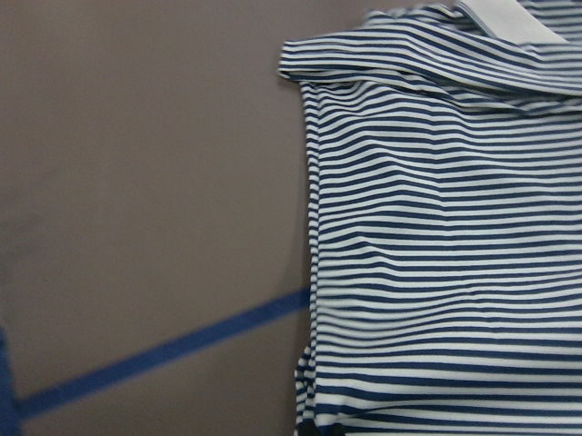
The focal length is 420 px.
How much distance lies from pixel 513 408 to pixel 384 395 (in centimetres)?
6.3

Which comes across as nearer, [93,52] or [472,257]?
[472,257]

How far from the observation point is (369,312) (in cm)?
22.3

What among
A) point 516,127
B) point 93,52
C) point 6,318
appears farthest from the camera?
point 93,52

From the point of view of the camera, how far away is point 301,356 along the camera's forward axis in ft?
0.714

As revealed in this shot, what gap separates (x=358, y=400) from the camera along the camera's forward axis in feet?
0.654

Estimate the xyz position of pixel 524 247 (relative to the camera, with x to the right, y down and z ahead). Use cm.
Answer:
(13.2, 1.5, 24.0)

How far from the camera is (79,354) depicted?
21.6 cm

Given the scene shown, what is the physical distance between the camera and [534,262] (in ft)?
0.777

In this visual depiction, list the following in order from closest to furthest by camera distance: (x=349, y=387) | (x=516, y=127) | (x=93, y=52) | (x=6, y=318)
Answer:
(x=349, y=387)
(x=6, y=318)
(x=516, y=127)
(x=93, y=52)

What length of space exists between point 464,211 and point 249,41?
0.610 feet

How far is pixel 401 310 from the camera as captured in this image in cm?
22.4

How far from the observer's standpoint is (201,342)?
0.219 metres

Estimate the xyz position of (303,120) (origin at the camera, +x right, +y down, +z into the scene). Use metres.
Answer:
(0.008, -0.065, 0.275)

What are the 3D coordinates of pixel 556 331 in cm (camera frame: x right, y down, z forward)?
(13.4, 5.6, 21.3)

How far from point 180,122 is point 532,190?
220 mm

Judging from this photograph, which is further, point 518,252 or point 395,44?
point 395,44

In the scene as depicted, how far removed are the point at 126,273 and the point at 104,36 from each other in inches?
6.97

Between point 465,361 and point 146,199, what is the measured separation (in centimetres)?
19.3

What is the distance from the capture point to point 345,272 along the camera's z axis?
23.1 cm

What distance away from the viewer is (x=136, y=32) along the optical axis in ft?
0.985

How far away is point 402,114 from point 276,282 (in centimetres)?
13.1

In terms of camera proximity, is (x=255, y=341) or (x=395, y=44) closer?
(x=255, y=341)
